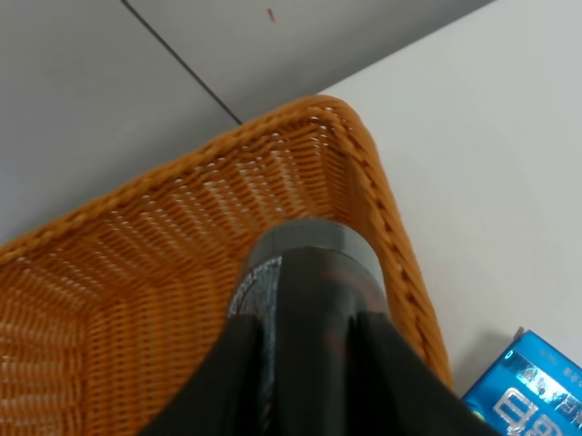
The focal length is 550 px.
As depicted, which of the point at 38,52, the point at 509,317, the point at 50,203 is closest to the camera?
the point at 509,317

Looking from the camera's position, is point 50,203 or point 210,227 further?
point 50,203

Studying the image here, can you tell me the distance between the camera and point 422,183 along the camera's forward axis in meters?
0.366

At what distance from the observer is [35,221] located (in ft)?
1.661

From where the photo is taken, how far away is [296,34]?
429mm

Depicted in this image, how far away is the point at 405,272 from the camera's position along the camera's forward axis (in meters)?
0.256

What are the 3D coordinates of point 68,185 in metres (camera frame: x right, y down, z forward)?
(-0.195, -0.028, 0.486)

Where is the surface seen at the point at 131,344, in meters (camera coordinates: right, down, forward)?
(-0.116, 0.091, 0.401)

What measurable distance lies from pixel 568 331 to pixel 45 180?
1.329ft

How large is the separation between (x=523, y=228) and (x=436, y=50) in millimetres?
150

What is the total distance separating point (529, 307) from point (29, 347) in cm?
32.8

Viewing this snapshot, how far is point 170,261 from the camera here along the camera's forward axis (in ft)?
1.296

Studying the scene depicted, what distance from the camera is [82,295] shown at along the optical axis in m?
0.412

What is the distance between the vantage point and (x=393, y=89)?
1.326 ft

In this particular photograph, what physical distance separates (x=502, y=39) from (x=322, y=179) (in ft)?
0.541

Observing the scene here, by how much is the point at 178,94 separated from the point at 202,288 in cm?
15.7

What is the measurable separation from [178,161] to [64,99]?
128mm

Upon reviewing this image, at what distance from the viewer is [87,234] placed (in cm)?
36.4

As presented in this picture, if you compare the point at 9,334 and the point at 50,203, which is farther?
the point at 50,203

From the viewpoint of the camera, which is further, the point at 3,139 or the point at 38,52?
the point at 3,139

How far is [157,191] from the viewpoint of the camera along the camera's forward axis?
1.138ft

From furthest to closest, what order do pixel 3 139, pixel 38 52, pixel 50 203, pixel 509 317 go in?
pixel 50 203 > pixel 3 139 > pixel 38 52 > pixel 509 317

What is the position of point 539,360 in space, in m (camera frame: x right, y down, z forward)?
(0.112, 0.065, 0.255)
